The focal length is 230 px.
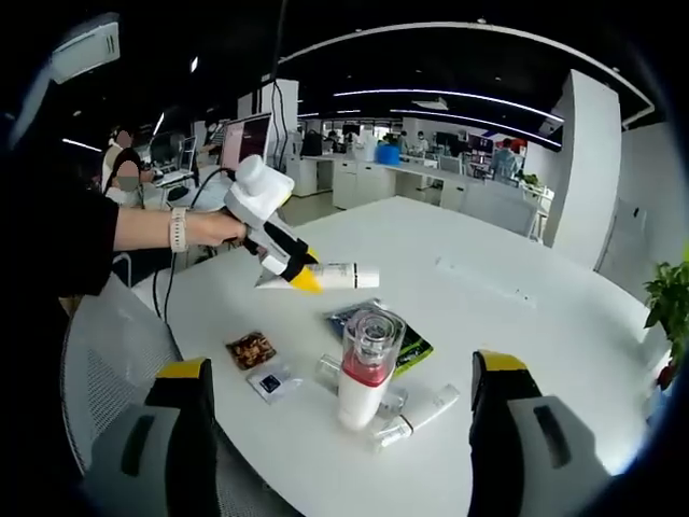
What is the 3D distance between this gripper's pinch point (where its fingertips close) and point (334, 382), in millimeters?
179

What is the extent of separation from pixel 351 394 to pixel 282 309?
0.255m

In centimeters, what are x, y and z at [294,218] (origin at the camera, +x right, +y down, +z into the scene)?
(-61.5, -50.4, 281.0)

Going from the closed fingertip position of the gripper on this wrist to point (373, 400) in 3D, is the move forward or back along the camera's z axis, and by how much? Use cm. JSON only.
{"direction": "forward", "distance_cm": 4.4}

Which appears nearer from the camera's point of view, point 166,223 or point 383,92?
point 166,223

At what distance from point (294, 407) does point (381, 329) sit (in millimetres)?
180

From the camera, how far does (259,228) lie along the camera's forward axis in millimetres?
279

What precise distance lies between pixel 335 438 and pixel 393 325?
170 millimetres

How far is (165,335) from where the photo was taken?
29.3 centimetres

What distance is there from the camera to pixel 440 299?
0.429 meters

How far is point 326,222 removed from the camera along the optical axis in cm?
78.0

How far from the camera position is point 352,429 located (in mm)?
210

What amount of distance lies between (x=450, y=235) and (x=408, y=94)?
5.006 meters

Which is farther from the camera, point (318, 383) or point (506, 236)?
point (506, 236)

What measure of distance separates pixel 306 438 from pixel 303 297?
0.875 ft

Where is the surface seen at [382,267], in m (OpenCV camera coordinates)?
(0.094, 0.023, 0.534)

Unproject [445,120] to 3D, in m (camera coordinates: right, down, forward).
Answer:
(2.504, -3.378, 4.414)

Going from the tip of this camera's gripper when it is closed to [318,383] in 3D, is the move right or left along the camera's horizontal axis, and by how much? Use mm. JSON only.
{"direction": "left", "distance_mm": 44}

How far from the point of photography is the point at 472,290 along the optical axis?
1.499ft

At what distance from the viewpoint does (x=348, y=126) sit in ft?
15.261

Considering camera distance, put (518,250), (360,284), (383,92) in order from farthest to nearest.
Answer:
(383,92)
(518,250)
(360,284)

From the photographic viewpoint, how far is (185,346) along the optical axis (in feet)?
0.946

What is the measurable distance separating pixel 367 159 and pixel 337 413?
295.8 cm

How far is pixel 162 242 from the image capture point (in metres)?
0.225

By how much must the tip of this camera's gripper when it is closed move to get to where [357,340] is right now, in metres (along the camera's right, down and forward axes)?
(-0.001, 0.002, 0.021)

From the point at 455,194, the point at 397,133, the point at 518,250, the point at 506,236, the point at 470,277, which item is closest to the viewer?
the point at 470,277
